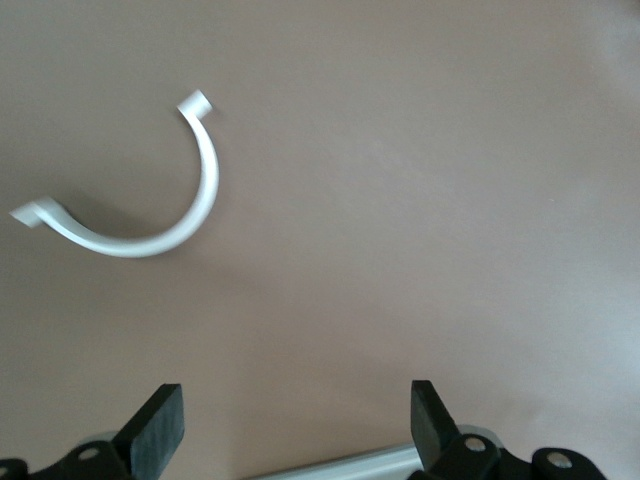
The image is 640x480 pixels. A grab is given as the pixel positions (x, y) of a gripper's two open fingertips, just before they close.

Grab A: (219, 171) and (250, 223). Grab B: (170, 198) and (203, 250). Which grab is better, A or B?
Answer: B

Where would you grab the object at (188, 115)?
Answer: [[164, 219], [187, 248]]

